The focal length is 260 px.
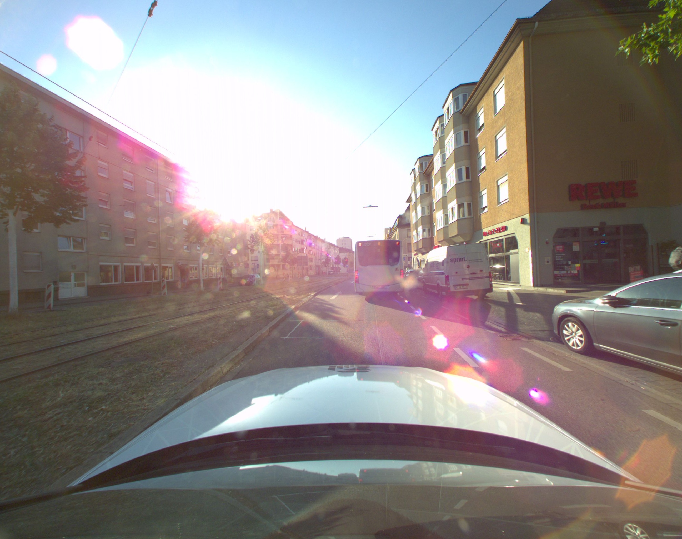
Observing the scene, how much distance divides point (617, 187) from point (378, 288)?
1261cm

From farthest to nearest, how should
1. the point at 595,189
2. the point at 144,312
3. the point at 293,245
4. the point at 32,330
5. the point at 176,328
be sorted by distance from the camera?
the point at 293,245
the point at 595,189
the point at 144,312
the point at 32,330
the point at 176,328

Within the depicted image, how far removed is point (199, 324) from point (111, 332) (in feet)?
7.08

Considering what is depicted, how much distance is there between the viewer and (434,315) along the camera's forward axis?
835 centimetres

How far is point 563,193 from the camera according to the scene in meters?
12.8

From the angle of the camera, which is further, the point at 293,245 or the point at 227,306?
the point at 293,245

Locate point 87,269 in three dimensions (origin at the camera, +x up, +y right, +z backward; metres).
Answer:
(-0.11, -20.96, -20.71)

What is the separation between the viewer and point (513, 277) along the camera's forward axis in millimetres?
14549

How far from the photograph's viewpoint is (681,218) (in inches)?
473

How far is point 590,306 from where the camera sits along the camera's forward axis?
13.4ft

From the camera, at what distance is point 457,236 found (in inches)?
812

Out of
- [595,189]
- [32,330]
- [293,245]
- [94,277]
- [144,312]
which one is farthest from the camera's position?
[293,245]

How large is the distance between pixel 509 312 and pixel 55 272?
1112 inches

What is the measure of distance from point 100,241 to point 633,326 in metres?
30.9

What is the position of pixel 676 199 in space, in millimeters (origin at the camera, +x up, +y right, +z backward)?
(3216, 15700, -12111)

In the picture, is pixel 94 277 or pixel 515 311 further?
pixel 94 277

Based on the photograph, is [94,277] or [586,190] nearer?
[586,190]

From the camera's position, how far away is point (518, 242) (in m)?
13.9

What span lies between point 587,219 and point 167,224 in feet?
120

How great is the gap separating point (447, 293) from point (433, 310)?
1.96m

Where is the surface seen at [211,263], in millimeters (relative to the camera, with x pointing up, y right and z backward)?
(632, -19521, -37029)

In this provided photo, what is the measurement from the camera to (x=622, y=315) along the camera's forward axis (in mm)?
3581

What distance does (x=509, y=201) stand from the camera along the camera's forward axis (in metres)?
14.6
